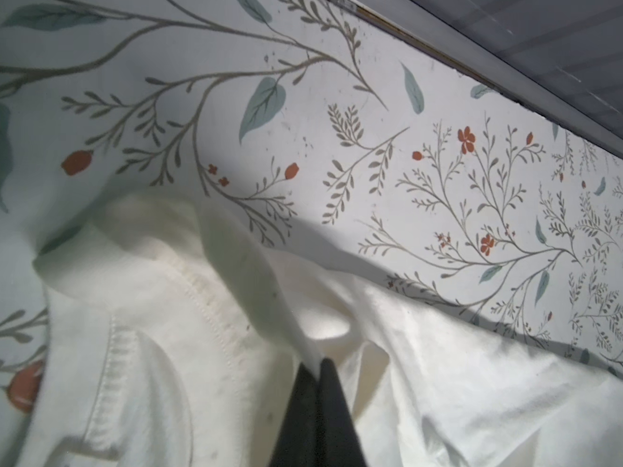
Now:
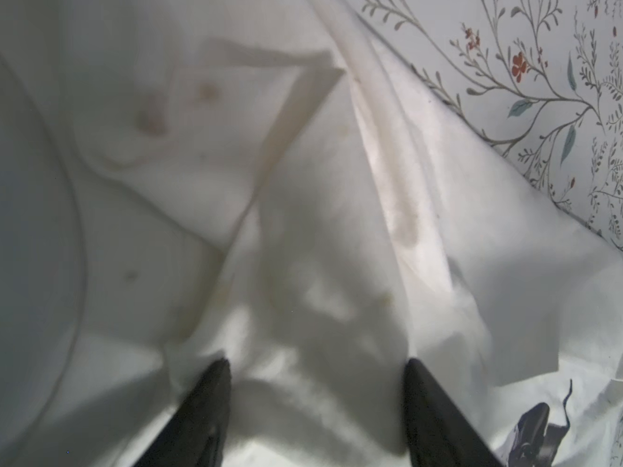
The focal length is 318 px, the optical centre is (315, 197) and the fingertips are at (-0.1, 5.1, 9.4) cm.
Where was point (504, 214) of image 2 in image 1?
[477, 369]
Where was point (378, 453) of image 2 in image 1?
out of view
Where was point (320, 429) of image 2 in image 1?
out of view
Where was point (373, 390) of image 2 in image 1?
out of view
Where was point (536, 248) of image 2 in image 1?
[510, 388]
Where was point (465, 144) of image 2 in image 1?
[439, 327]
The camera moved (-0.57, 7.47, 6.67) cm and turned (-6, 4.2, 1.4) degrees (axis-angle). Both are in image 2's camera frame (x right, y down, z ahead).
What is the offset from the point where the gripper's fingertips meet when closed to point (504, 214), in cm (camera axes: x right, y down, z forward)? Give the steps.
Same point in image 1: (477, 369)
Lens distortion: small, but non-square pixels can throw off triangulation
Depth by eye ~ 17.5 cm
Right of the camera = (x - centre x) * depth / focal length = (504 - 315) * 17.5 / 318 = 10.4 cm
Down from the camera = (y - centre y) * depth / focal length = (214 - 197) * 17.5 / 318 = 0.9 cm
Offset = (right, down, depth) - fingertips = (10.4, 0.9, 17.5) - (-0.1, 5.1, 9.4) = (10.5, -4.2, 8.1) cm
Is that point where the fingertips would close? no
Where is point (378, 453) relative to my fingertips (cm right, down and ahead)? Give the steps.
Same point in image 1: out of view, so can't triangulate
Depth by eye ~ 9.1 cm
Right of the camera ~ 1.8 cm
Down from the camera ~ 6.9 cm
Offset = (right, down, depth) - fingertips = (1.8, 6.9, 9.1) - (-0.1, 5.1, 9.4) = (1.9, 1.8, -0.3) cm
Is that point where the fingertips would close? maybe
